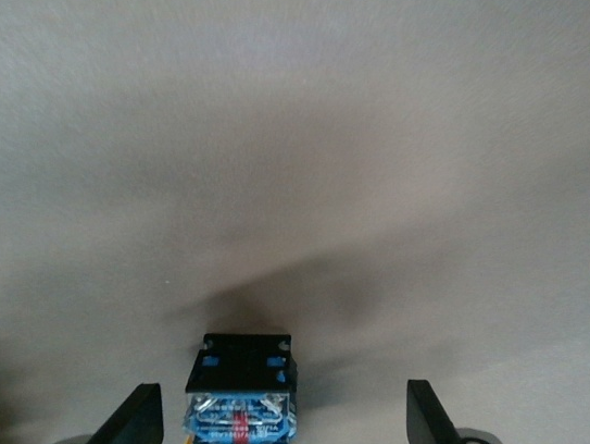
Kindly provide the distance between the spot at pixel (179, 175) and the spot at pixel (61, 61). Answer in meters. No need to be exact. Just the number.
0.04
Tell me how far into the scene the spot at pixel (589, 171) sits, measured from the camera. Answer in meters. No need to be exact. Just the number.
0.13
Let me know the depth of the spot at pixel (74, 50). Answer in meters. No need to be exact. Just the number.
0.12
